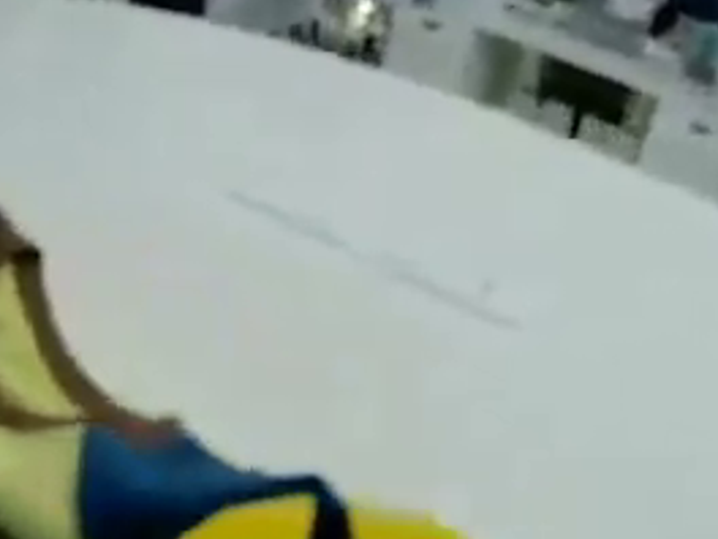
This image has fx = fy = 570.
[request] Report the depth value at the point at (x=305, y=360).
[reply] 14.5 inches
[request] Checking: how far is the point at (x=403, y=72) from the point at (x=235, y=526)?
[reply] 96.0 inches
[request] Who's closer to the camera, the point at (x=458, y=298) or the point at (x=403, y=72)?
[reply] the point at (x=458, y=298)
[request] Let me know the depth of the point at (x=711, y=325).
[reply] 20.1 inches
[request] Camera-to-point at (x=428, y=398) range?
[reply] 14.3 inches
[request] Find the distance between the point at (x=235, y=526) and the camera.
[reply] 3.9 inches
